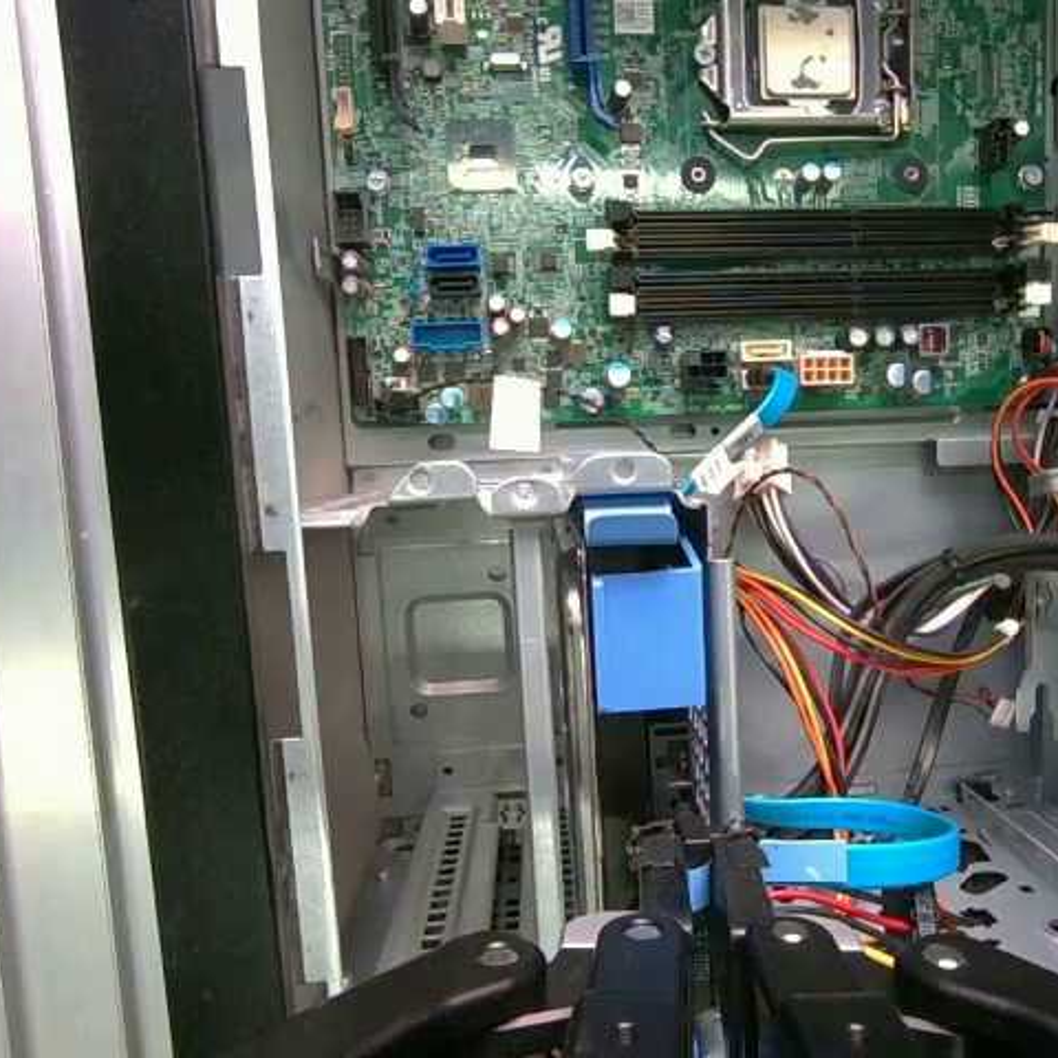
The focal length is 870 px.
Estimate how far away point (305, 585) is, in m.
0.147
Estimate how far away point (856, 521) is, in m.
0.325
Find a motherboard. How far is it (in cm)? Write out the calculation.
Location: (642, 208)
Edge pixels: (333, 214), (1043, 196)
Span in pixels = sqrt((1043 - 333)^2 + (214 - 196)^2) = 710 px
Real span: about 24.4 cm
Depth = focal length * real span / span in pixels = 870 * 24.4 / 710 = 29.9 cm
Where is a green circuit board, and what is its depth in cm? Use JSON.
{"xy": [494, 78], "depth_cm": 28.3}
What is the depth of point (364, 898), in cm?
25.3
